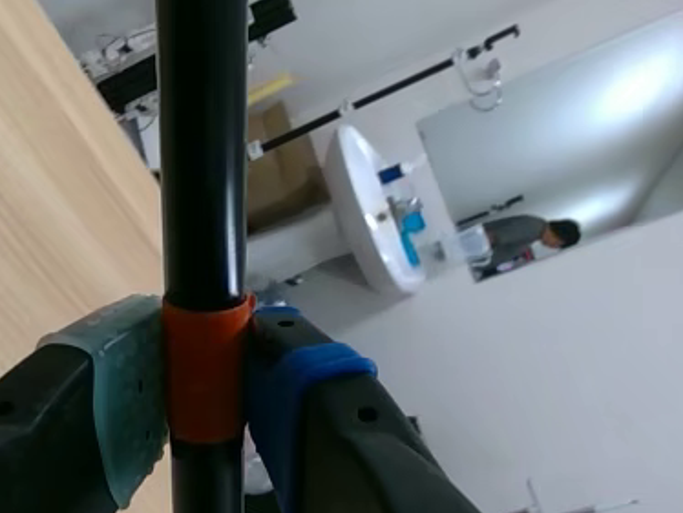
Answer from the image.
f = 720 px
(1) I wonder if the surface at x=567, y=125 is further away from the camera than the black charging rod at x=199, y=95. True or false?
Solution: True.
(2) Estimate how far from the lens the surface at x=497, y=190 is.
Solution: The camera is 264.5 centimetres from the surface at x=497, y=190.
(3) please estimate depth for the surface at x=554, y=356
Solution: It's about 245.4 centimetres away.
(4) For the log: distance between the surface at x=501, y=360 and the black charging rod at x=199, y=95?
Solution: Just about 246.2 centimetres.
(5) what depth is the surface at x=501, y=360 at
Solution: Its depth is about 246.1 centimetres.
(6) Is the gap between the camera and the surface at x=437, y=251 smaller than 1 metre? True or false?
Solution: False.
